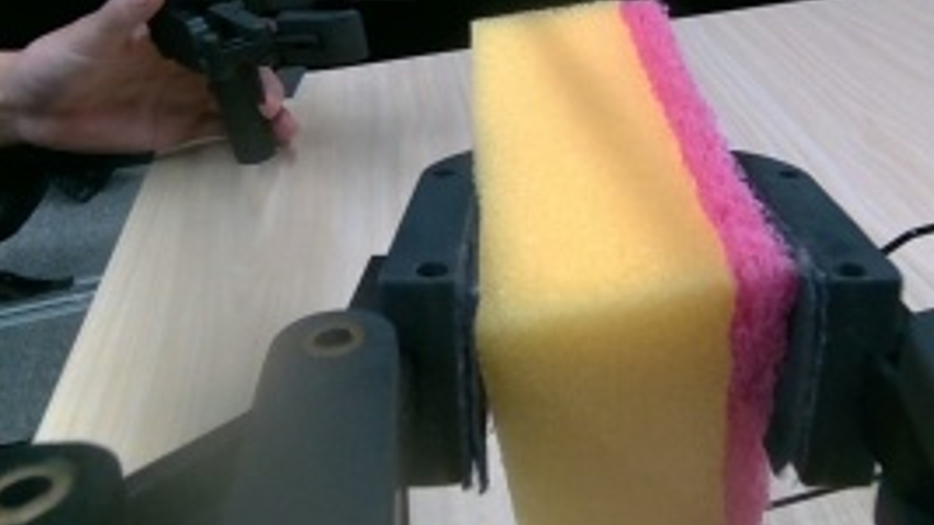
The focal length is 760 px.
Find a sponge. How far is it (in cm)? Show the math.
Location: (634, 260)
Opposite edges: (480, 294), (791, 290)
Size in the image = sqrt((791 - 480)^2 + (294 - 290)^2) = 311 px
Physical size ≈ 2.9 cm
Depth = focal length * physical size / size in the image = 760 * 2.9 / 311 = 7.1 cm
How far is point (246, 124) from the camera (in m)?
0.428
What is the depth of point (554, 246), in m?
0.072
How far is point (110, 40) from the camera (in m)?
0.378
